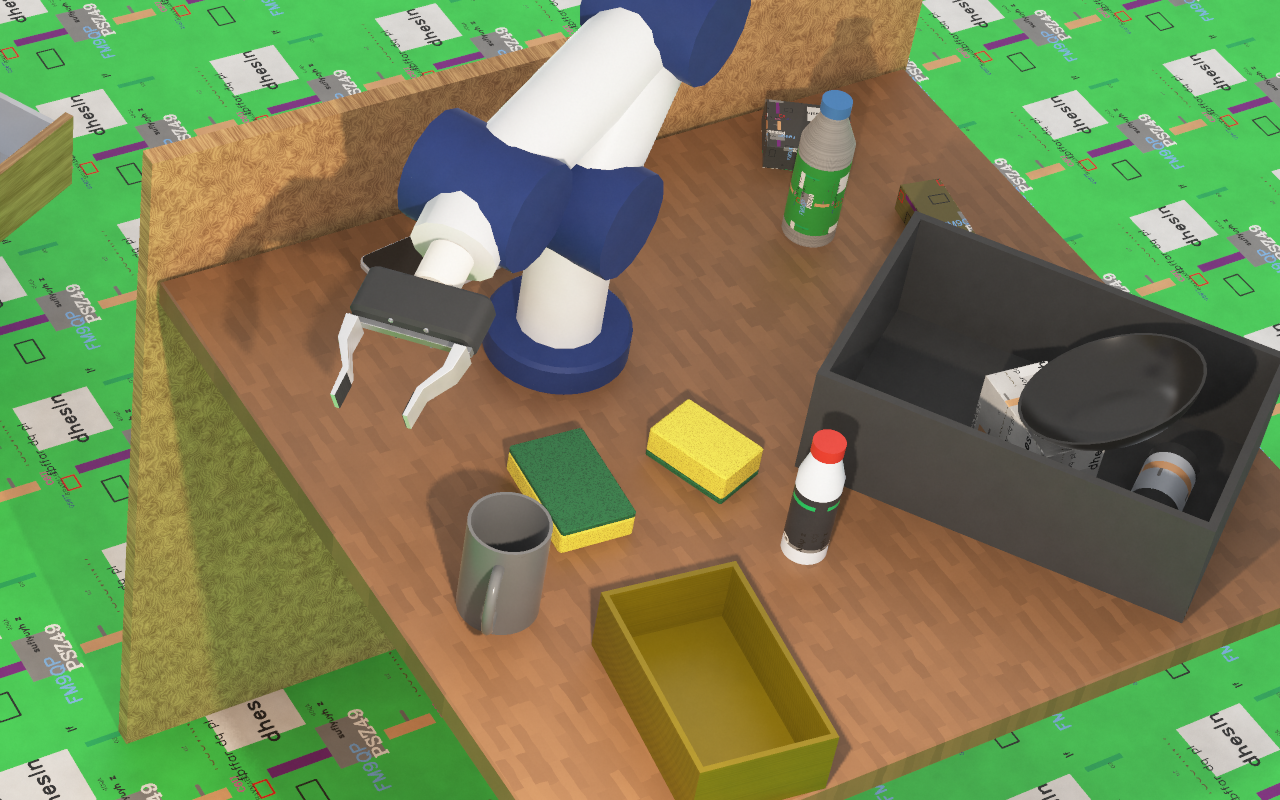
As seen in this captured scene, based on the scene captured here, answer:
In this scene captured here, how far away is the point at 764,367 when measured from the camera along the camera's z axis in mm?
3194

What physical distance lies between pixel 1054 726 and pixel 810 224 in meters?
0.82

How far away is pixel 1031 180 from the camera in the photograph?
4.53m

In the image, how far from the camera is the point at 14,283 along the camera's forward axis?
4126 mm

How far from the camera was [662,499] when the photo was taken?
3050mm

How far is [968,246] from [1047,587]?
1.163ft

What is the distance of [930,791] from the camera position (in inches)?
147.38

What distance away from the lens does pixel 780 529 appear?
119.82 inches

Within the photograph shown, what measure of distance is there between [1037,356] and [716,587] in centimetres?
49.3

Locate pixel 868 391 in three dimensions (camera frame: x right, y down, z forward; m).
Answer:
(0.205, -0.008, 3.013)

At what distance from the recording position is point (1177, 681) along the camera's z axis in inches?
154.06

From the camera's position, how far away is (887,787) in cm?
373.9

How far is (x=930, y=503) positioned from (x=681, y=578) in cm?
29.2

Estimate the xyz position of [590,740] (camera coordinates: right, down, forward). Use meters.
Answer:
(-0.042, 0.287, 2.836)

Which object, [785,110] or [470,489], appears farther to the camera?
[785,110]

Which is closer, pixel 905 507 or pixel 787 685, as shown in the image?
pixel 787 685
